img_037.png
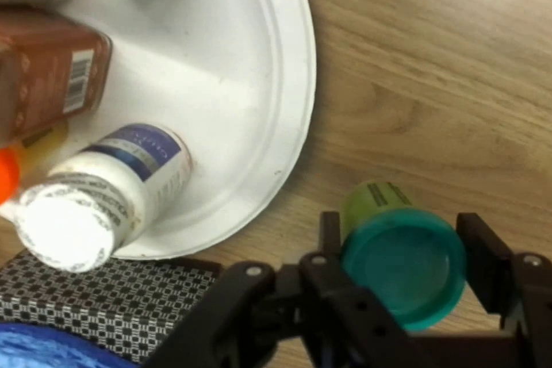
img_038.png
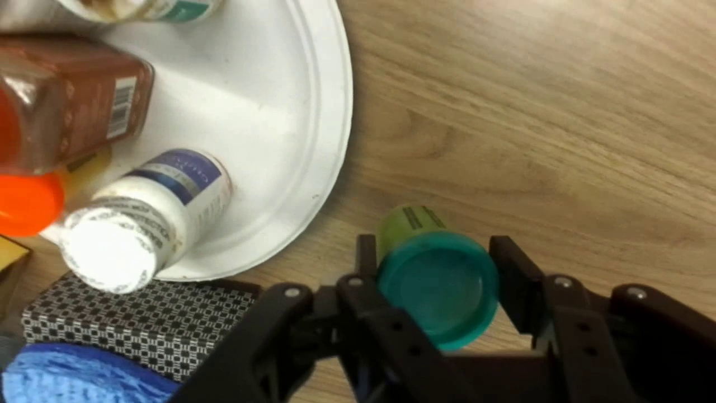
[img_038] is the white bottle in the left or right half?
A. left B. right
A.
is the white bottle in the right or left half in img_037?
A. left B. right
A.
